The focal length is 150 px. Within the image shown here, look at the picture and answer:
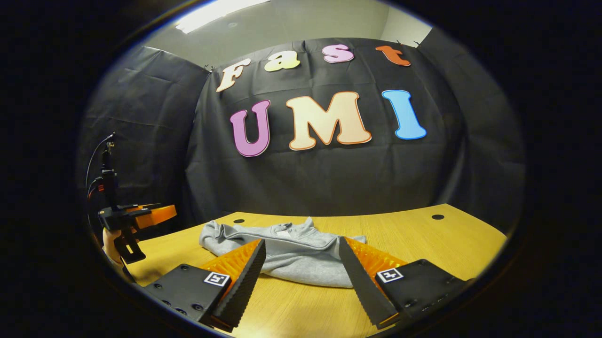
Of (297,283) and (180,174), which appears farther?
(180,174)

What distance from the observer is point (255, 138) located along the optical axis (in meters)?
0.732

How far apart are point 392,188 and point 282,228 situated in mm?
479

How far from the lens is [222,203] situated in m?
0.847

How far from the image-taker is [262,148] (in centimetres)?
71.8

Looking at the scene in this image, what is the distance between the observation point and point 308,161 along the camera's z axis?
2.152ft

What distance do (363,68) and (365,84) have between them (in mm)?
134

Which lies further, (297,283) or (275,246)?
(275,246)

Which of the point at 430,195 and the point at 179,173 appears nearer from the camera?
the point at 430,195

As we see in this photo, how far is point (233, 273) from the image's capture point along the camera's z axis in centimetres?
7.3

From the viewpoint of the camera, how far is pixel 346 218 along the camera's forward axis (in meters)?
0.606

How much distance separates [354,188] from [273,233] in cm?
38.2

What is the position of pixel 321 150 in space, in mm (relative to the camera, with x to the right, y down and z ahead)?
(86, -108, 632)

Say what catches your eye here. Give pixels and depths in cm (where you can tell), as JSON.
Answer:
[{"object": "yellow wooden table", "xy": [423, 234]}, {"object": "grey garment", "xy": [291, 256], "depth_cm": 27.3}]

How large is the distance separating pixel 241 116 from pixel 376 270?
0.892 metres

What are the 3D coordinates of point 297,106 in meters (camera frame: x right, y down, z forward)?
(-0.022, -0.357, 0.646)

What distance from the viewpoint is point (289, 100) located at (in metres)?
0.660

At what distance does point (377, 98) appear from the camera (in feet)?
1.800
